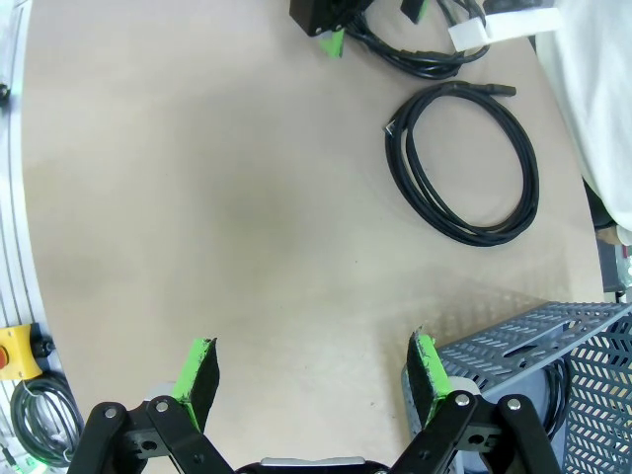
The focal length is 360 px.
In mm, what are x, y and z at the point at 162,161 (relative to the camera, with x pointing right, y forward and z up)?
(-134, 286, 74)

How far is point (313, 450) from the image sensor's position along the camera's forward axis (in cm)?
29.3

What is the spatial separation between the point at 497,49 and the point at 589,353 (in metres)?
0.35

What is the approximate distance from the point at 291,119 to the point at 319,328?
0.18 m

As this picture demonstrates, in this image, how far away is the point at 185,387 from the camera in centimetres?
9.8

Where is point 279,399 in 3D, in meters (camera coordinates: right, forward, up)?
(-0.032, 0.291, -0.134)

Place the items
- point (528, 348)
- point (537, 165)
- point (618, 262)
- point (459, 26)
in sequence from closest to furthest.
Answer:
point (459, 26) → point (528, 348) → point (537, 165) → point (618, 262)

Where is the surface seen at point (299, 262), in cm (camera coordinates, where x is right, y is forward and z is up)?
(-1.4, 29.8, -1.4)

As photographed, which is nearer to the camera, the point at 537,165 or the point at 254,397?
the point at 254,397

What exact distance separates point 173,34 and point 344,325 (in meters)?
0.32

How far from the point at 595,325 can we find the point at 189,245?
33.5cm

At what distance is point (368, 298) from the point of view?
304 millimetres

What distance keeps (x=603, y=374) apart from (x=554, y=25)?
0.33m

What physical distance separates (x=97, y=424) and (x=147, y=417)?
1.5cm

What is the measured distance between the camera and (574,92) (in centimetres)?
31.2

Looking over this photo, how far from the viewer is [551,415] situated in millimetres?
315

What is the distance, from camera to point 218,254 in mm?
290

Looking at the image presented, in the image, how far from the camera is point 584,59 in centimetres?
28.9

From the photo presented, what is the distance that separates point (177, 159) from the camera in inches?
11.33

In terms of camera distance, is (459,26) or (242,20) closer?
(459,26)

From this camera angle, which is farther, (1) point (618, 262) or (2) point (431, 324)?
(1) point (618, 262)

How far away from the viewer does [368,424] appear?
0.983 ft

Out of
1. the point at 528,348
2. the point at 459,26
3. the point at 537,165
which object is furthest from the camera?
the point at 537,165
